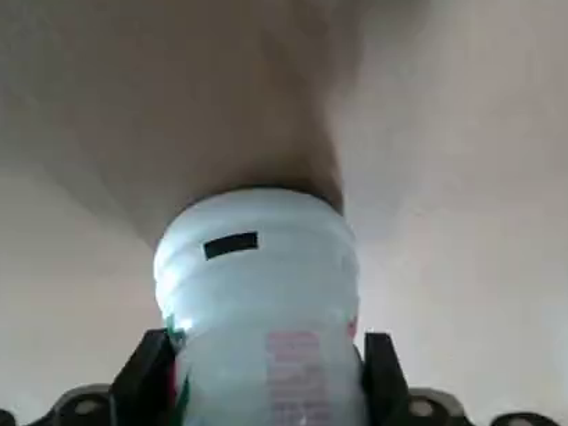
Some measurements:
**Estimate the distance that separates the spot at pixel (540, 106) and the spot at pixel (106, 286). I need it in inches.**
5.9 inches.

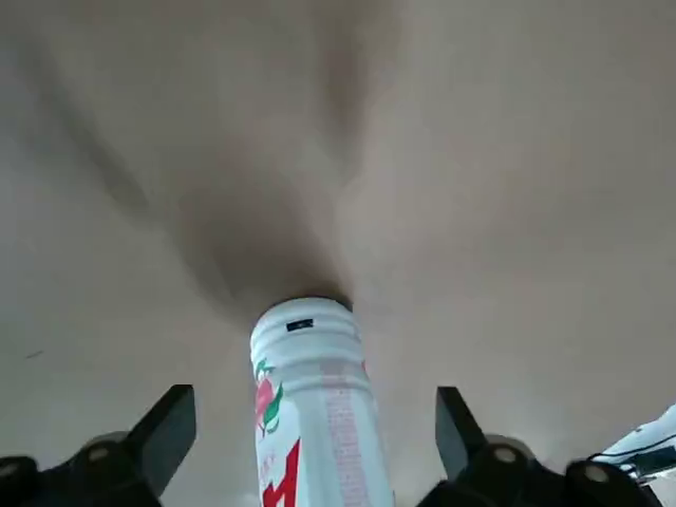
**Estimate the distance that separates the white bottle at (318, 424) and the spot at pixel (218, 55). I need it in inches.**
6.0 inches.

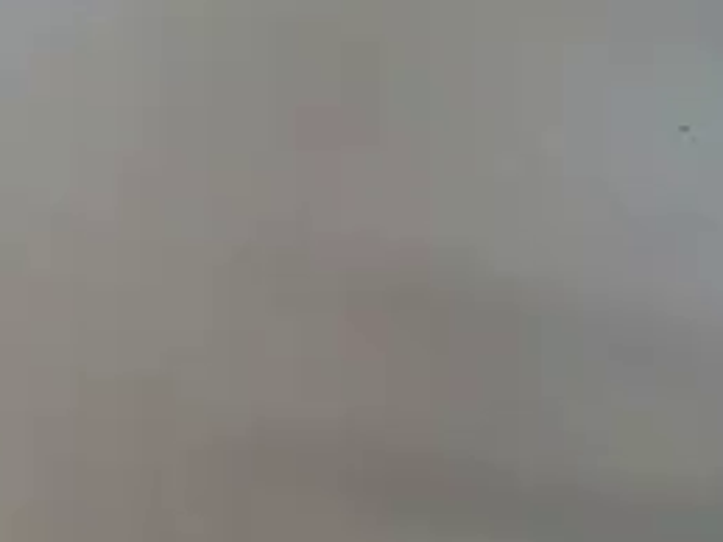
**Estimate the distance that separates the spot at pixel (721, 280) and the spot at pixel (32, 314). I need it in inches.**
15.2 inches.

